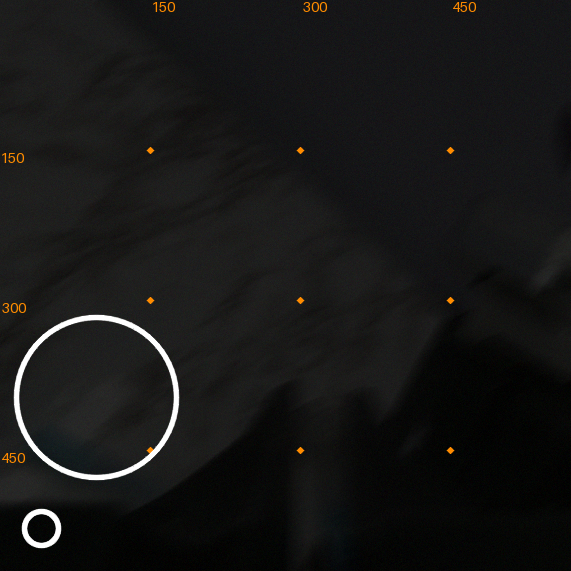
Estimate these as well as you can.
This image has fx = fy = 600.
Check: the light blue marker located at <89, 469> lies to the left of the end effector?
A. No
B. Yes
B. Yes
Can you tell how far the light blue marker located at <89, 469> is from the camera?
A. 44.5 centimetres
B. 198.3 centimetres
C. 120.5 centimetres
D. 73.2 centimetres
A. 44.5 centimetres
